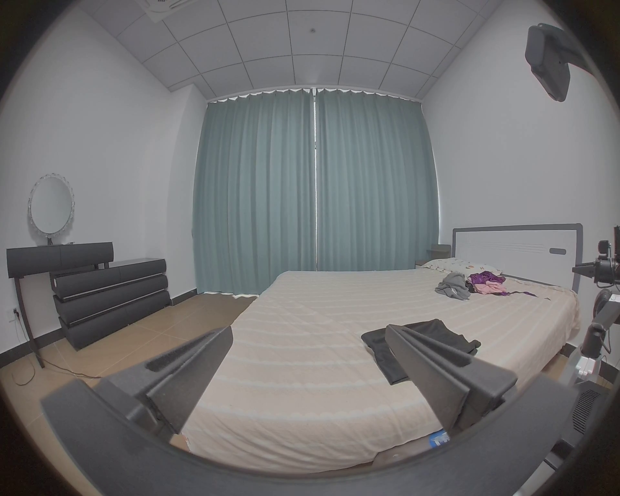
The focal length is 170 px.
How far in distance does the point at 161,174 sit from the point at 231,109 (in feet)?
4.387

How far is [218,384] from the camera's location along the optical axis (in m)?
0.279

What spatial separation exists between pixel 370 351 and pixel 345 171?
1.907 m

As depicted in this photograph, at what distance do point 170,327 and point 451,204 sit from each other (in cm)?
319.7

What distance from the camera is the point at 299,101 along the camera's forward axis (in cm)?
181.6

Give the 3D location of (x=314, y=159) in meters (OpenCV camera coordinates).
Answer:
(0.068, -1.056, 1.862)

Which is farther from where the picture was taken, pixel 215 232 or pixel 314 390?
pixel 215 232

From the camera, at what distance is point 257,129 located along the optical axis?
1.859 meters

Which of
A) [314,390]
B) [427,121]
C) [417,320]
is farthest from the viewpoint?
[427,121]

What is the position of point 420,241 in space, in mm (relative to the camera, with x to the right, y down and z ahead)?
(1450, -83, 1926)

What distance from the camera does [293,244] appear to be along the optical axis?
1929mm

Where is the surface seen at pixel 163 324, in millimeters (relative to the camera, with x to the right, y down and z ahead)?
(-1272, 669, 1102)

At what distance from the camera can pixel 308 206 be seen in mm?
1896

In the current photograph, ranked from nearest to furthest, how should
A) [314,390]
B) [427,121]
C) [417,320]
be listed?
[314,390]
[417,320]
[427,121]

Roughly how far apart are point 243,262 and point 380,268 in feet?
5.515

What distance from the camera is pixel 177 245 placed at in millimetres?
1665

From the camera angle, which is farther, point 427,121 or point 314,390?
point 427,121

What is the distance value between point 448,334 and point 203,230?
2.438m

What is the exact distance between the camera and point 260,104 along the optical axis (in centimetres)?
182.9

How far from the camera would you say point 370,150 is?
184.8 cm

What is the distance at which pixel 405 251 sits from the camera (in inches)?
75.79

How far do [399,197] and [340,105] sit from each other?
4.863 ft
